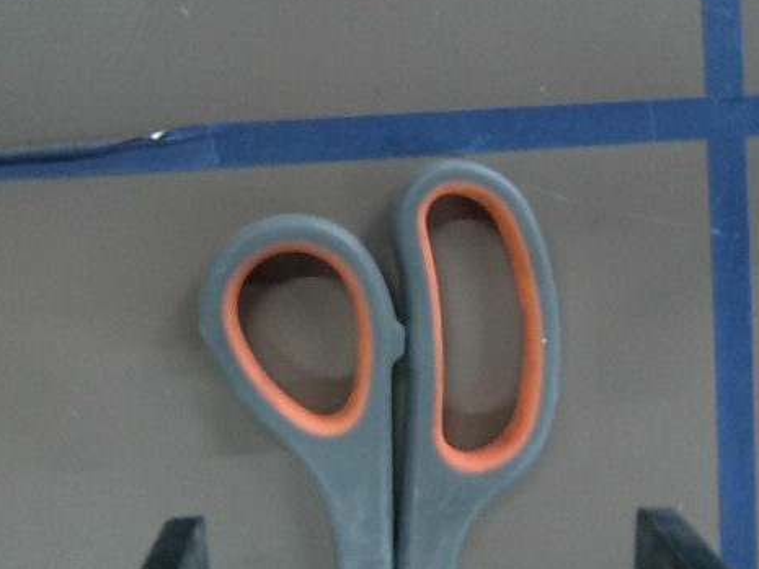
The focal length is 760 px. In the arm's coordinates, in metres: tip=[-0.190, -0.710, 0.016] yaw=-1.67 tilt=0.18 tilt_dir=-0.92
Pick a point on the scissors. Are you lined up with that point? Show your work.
Scissors: pixel (399, 568)
Where the gripper would land: (411, 527)
Offset right in the image ≈ -0.002 m
Offset up in the image ≈ -0.009 m
Image right, in the arm's axes = (cos(yaw), sin(yaw)) = (cos(-1.67), sin(-1.67)) = (-0.099, -0.995)
Image up, in the arm's axes = (-sin(yaw), cos(yaw)) = (0.995, -0.099)
Move = offset right · image right + offset up · image up = -0.002 · (-0.099, -0.995) + (-0.009) · (0.995, -0.099) = (-0.009, 0.003) m
Target = tip + move = (-0.190, -0.710) + (-0.009, 0.003) = (-0.199, -0.707) m
Distance to move = √((-0.009)² + 0.003²) = 0.009 m
Lined up (within 0.02 m)? 0.009 < 0.02, so yes
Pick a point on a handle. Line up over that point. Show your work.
Handle: pixel (449, 481)
Where the gripper would land: (411, 527)
Offset right in the image ≈ 0.009 m
Offset up in the image ≈ 0.010 m
Image right, in the arm's axes = (cos(yaw), sin(yaw)) = (cos(-1.67), sin(-1.67)) = (-0.099, -0.995)
Image up, in the arm's axes = (-sin(yaw), cos(yaw)) = (0.995, -0.099)
Move = offset right · image right + offset up · image up = 0.009 · (-0.099, -0.995) + 0.010 · (0.995, -0.099) = (0.009, -0.010) m
Target = tip + move = (-0.190, -0.710) + (0.009, -0.010) = (-0.181, -0.720) m
Distance to move = √(0.009² + (-0.010)²) = 0.013 m
Lined up before moving (within 0.02 m)? 0.013 < 0.02, so yes
